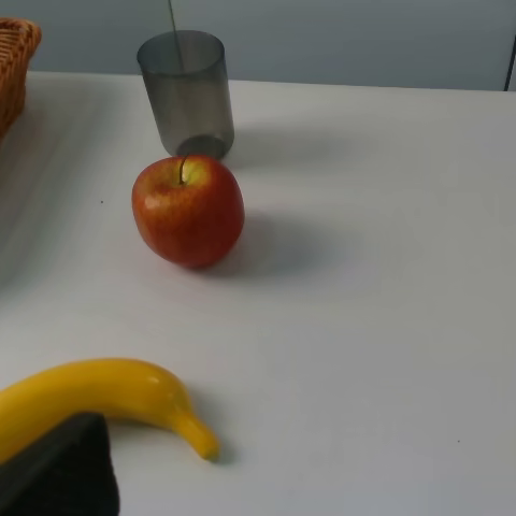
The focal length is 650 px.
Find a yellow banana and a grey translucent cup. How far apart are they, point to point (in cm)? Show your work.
Yellow banana: pixel (97, 402), depth ≈ 38.6 cm
Grey translucent cup: pixel (187, 90), depth ≈ 52.0 cm
Offset across the image ≈ 21.8 cm
Depth offset = 52.0 - 38.6 = 13.4 cm
Distance = √(offset across the image² + depth offset²) = √(21.8² + 13.4²) = 25.6 cm
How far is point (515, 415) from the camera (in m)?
0.418
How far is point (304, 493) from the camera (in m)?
0.381
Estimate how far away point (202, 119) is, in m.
0.545
